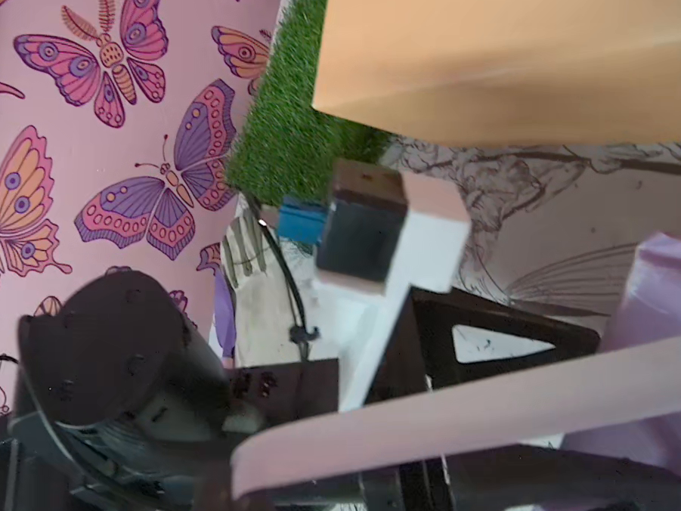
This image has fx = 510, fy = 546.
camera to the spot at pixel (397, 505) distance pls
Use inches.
approx. 7.5 inches

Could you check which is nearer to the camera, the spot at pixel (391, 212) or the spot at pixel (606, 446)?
the spot at pixel (391, 212)

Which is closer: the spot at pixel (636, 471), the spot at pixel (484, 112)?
the spot at pixel (636, 471)

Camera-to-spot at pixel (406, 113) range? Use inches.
approx. 11.6 inches

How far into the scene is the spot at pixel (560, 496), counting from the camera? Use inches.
approx. 7.6 inches

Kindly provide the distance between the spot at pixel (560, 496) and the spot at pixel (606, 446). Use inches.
approx. 1.5 inches

